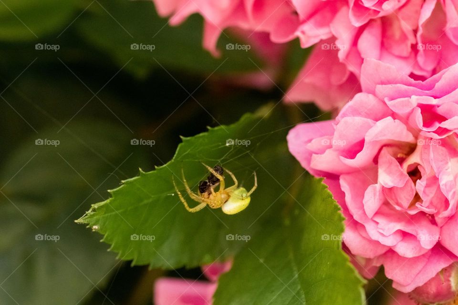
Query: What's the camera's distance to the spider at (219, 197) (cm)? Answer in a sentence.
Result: From where the picture was taken, the spider at (219, 197) is about 12.7cm away.
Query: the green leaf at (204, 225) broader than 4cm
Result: No.
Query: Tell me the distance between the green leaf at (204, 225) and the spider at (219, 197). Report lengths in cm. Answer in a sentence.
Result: Between the green leaf at (204, 225) and the spider at (219, 197), the distance is 0.6cm.
